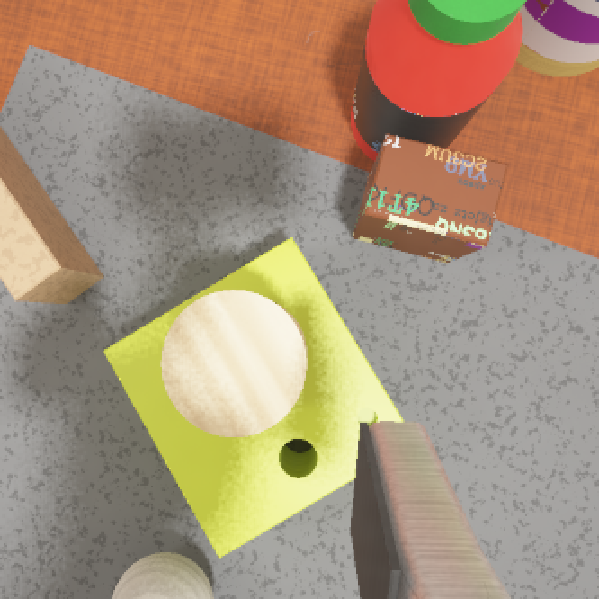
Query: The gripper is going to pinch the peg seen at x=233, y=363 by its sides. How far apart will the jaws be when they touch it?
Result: About 3.9 centimeters
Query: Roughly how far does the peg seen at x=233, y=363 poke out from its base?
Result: About 6.1 centimeters
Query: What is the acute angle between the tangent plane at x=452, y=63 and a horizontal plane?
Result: About 69°
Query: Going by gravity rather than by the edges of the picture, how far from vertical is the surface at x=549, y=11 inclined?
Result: About 0°
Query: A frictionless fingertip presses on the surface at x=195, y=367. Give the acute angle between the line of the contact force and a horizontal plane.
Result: About 90°
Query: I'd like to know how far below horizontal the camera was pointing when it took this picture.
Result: About 88°
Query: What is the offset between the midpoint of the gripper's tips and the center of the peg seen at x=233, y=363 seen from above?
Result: About 1.6 centimeters
